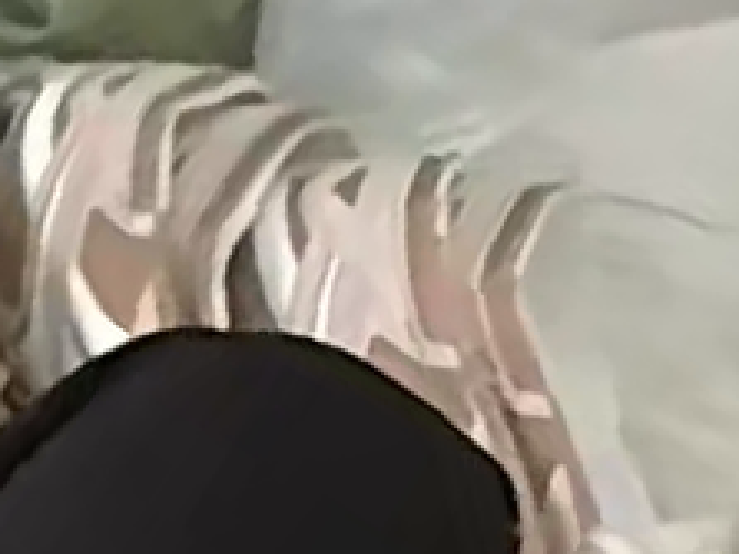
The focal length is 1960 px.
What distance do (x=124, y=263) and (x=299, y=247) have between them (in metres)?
0.055

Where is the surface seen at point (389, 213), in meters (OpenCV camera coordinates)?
(0.006, -0.020, 0.620)

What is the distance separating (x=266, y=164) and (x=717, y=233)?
0.772 ft

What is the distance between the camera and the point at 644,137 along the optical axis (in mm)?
826

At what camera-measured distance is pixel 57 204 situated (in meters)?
0.655

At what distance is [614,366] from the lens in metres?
0.774

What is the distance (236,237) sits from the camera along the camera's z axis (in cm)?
62.7

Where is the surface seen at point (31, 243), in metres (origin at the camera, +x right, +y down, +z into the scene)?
(-0.110, -0.011, 0.663)

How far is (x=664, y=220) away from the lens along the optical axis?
812mm

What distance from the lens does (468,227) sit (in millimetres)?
615

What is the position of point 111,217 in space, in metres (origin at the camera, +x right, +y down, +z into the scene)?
(-0.081, -0.019, 0.635)

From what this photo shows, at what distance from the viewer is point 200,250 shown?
2.038 ft

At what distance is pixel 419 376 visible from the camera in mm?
598

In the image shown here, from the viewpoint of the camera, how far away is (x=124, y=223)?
632 mm
